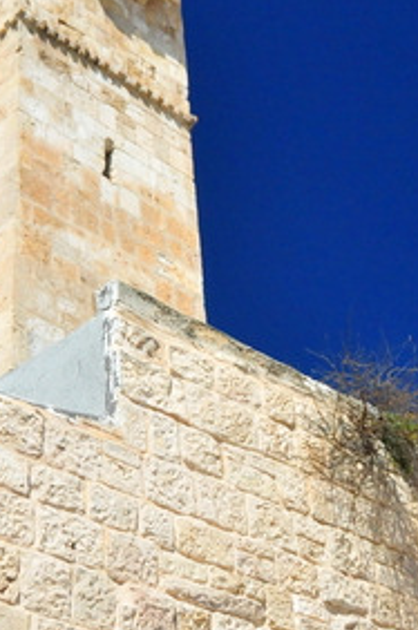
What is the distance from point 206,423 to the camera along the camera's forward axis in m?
5.33

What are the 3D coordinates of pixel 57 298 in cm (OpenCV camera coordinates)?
(-106, -12, 1017)

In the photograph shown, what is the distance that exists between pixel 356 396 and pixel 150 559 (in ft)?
5.18

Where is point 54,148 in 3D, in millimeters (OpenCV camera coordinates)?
(-1164, -1258, 10879)

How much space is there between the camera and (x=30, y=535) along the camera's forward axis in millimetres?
4509

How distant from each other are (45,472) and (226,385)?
1.05 metres

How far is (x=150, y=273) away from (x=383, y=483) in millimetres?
5435

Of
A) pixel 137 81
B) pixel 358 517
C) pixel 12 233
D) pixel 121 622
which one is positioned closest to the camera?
pixel 121 622

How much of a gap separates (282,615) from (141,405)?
0.89 meters

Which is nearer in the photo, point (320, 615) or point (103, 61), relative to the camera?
point (320, 615)

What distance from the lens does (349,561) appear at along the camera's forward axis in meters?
5.57

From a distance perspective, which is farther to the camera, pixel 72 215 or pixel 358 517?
pixel 72 215

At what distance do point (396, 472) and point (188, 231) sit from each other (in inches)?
234

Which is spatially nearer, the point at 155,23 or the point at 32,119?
the point at 32,119

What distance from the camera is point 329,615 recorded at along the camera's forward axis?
535 cm

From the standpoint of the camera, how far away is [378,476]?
5.94m

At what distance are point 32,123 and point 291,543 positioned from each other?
20.1 ft

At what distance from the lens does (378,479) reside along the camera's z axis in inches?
234

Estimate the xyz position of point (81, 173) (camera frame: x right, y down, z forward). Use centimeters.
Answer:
(-97, -108, 1099)

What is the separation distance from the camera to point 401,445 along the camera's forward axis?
6109mm

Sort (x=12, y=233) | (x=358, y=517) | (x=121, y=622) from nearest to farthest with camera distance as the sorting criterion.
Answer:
(x=121, y=622) < (x=358, y=517) < (x=12, y=233)

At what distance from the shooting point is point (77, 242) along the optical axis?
10579 millimetres

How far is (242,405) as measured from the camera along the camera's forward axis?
5.52m
